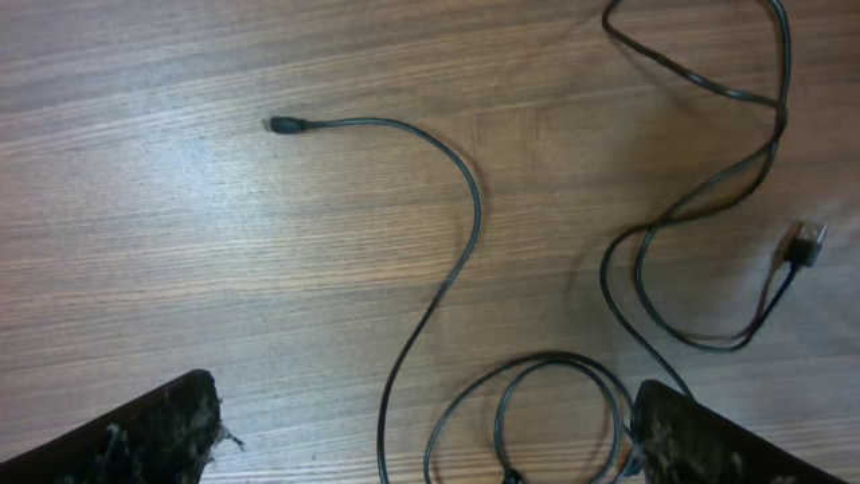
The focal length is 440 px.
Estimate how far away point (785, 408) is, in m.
0.302
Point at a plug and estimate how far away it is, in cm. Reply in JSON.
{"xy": [804, 246], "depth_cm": 28.0}
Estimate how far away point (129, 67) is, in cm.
25.1
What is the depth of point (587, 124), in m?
0.265
